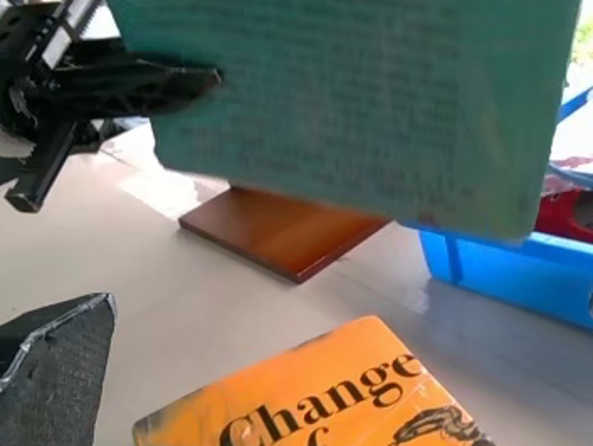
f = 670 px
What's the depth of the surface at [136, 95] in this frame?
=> Looking through the camera, the surface at [136, 95] is about 26.1 cm away.
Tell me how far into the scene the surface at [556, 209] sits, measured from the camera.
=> The camera sees the surface at [556, 209] at a depth of 38.8 cm.
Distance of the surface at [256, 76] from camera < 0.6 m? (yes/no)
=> Yes.
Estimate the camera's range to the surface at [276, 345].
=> The surface at [276, 345] has a depth from the camera of 42.5 cm.
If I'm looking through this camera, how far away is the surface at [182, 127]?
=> The camera is separated from the surface at [182, 127] by 28.0 cm.
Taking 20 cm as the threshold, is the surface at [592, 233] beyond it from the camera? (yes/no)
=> Yes.
